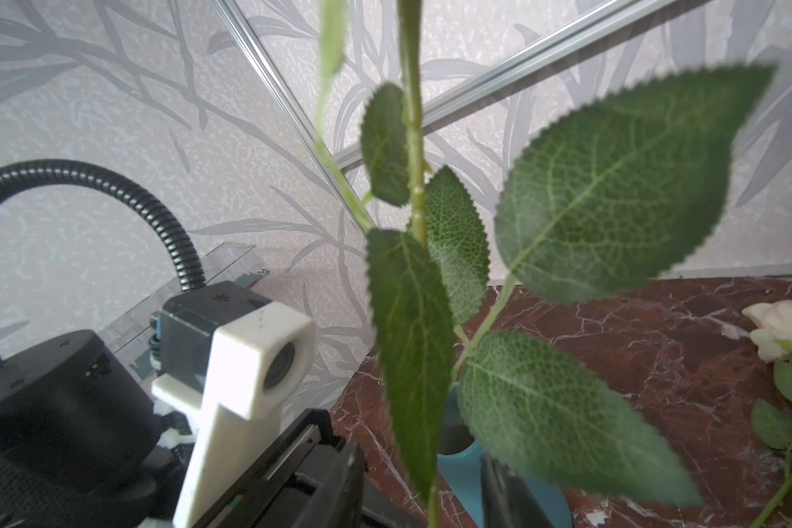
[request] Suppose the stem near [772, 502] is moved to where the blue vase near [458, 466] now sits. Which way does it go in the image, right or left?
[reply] left
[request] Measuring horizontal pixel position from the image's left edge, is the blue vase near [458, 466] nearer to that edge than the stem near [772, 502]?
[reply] yes
